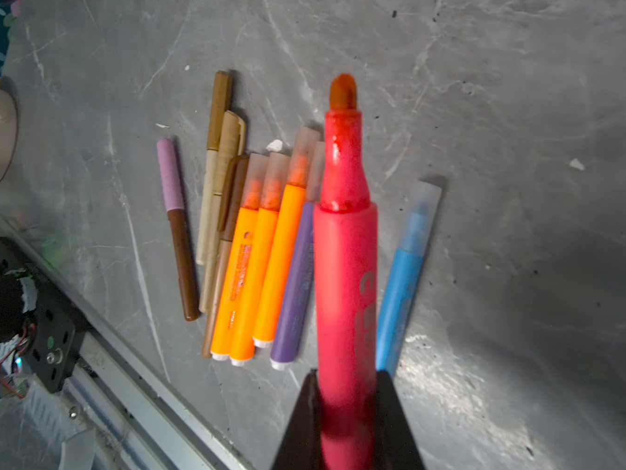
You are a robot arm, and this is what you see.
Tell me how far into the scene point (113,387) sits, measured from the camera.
Somewhere near 300 millimeters.
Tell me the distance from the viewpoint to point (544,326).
140 millimeters, roughly.
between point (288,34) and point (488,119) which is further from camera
Point (288,34).
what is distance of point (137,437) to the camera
About 282 millimeters from the camera.
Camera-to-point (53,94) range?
382 millimeters, roughly.
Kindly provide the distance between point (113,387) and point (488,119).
I'd say 348 millimeters.
